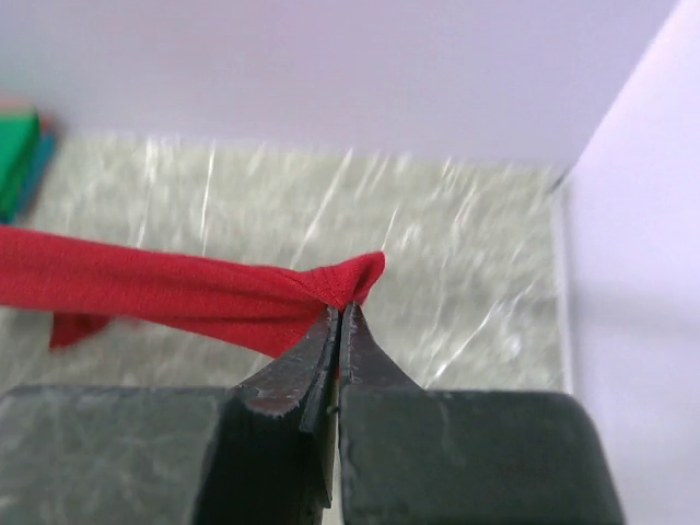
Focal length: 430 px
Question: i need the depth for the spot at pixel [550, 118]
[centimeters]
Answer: 61cm

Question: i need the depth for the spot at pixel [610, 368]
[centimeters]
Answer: 50cm

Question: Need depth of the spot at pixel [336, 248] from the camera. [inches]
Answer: 26in

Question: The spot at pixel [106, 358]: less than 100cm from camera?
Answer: yes

